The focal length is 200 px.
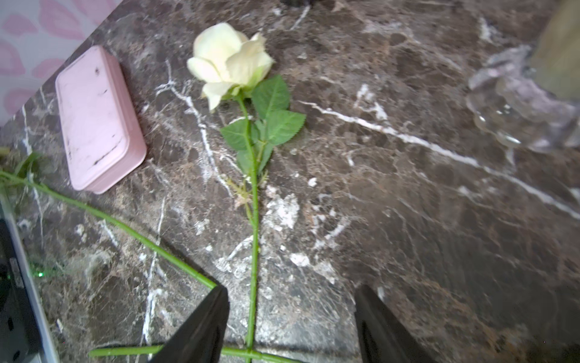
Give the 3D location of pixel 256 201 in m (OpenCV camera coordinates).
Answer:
(-0.030, 0.018, 0.202)

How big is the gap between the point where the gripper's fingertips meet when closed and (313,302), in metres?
0.10

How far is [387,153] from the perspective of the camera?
0.631ft

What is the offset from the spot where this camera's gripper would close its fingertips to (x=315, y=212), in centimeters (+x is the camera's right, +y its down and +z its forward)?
(2.6, -2.3, 9.9)

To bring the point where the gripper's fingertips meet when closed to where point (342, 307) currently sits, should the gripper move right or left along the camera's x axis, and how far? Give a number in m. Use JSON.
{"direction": "right", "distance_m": 0.045}

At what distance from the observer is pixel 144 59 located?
0.31 m

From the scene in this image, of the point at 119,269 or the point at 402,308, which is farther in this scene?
the point at 119,269

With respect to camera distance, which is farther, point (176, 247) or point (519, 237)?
point (176, 247)

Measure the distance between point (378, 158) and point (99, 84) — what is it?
1.183 ft

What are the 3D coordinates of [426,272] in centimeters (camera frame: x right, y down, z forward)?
(11.1, 6.8, 16.2)

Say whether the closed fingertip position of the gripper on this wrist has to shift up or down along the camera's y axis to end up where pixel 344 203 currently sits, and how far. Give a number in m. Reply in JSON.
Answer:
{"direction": "up", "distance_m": 0.032}

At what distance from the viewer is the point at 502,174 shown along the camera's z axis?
0.17 meters

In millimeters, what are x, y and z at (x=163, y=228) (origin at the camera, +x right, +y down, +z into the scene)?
(-140, 49, 229)

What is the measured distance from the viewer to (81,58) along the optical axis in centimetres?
29.6

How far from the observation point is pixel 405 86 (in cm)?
20.5

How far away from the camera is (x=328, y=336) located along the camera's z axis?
167 mm

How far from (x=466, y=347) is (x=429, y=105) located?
186mm

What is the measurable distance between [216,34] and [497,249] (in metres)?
0.31

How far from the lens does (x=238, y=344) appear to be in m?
0.18

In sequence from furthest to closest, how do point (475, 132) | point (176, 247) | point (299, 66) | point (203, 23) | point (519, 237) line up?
point (203, 23) > point (299, 66) > point (176, 247) > point (475, 132) > point (519, 237)

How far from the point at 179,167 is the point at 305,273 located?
183 mm

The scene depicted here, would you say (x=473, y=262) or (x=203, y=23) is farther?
(x=203, y=23)

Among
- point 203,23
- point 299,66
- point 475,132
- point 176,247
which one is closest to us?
point 475,132

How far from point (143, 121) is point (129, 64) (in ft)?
0.37

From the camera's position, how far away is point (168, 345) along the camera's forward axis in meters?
0.06

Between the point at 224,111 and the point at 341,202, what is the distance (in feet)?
0.56

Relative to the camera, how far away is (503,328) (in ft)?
0.47
